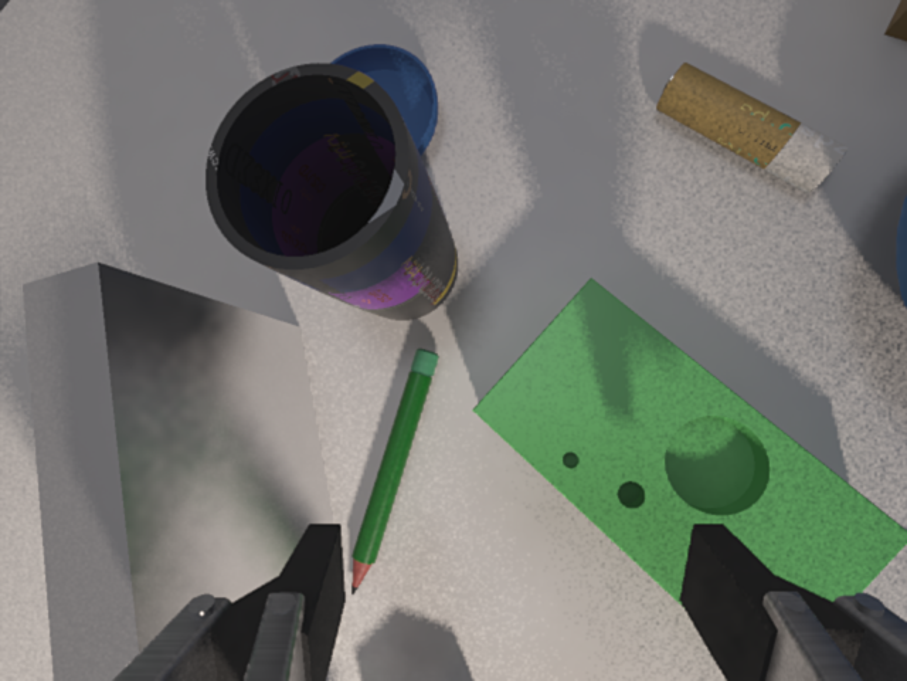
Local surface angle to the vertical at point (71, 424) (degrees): 90
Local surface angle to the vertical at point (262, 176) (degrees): 1
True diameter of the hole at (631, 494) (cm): 0.9
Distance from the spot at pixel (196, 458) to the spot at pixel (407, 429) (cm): 7.9
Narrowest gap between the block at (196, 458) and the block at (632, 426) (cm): 7.0
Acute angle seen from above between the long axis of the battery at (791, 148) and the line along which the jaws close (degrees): 37
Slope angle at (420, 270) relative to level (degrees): 88
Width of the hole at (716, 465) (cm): 3.1
